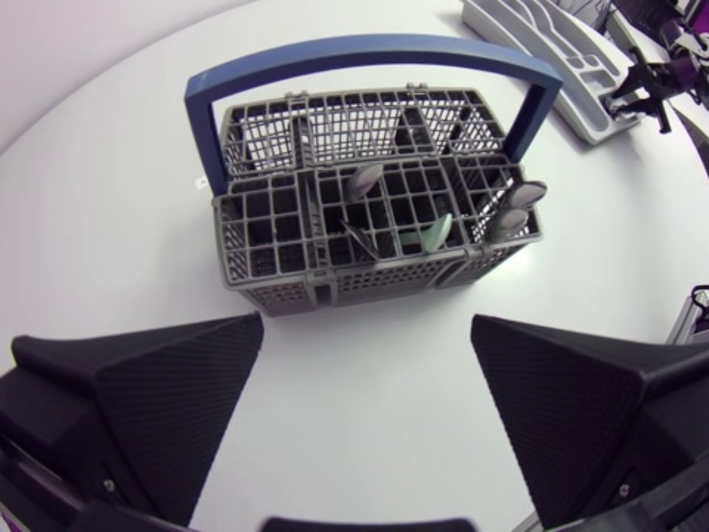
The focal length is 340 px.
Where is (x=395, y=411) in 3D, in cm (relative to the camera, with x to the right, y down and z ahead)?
(3.5, 13.2, 28.1)

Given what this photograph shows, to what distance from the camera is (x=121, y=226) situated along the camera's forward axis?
1.049ft

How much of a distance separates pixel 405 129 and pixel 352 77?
0.237 m

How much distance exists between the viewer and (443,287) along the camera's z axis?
12.36 inches

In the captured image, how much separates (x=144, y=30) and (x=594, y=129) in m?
0.802

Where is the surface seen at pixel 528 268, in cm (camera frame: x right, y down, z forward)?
(18.9, 0.5, 33.1)

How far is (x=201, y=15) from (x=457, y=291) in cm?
63.9

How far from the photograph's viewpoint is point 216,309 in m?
0.301

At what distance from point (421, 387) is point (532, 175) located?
0.291m

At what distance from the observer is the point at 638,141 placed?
423 mm

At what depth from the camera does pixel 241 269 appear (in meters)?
0.200

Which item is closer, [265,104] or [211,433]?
[211,433]

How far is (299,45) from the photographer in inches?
4.92

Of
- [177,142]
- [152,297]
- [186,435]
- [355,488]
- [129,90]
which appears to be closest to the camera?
[186,435]

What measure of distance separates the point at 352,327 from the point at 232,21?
0.549 metres

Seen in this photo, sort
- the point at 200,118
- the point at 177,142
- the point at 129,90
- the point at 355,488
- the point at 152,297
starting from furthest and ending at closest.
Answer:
the point at 129,90 → the point at 177,142 → the point at 152,297 → the point at 355,488 → the point at 200,118

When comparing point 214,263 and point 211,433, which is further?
point 214,263

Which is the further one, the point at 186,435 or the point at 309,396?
the point at 309,396

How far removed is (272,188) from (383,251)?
0.081m

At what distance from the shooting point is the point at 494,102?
40.8cm

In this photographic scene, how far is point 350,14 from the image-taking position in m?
0.462

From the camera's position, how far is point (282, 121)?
0.229 m

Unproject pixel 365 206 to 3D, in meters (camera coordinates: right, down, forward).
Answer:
(0.007, -0.038, 0.209)
